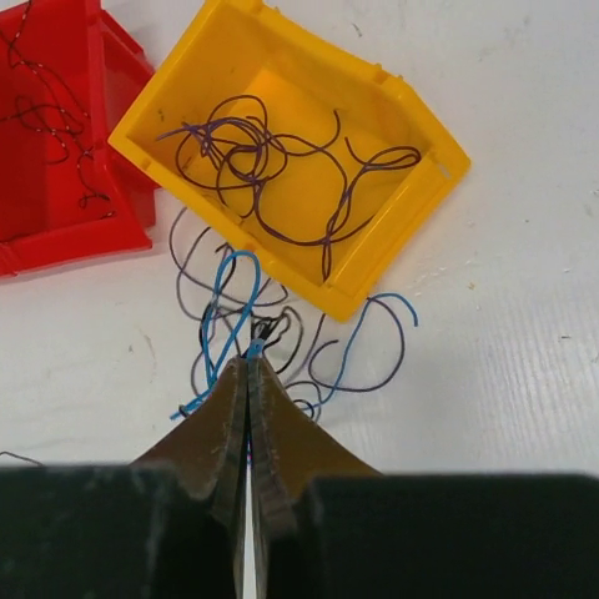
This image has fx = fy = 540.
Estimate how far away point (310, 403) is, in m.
0.351
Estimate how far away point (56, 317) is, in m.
0.432
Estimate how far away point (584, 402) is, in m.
0.296
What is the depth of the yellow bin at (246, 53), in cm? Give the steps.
True size ≈ 18.5 cm
Opposite edges: (173, 49), (411, 236)
Apparent size = sqrt((411 - 173)^2 + (236 - 49)^2) = 303 px
Depth = focal length * true size / apparent size = 540 * 18.5 / 303 = 33.0 cm
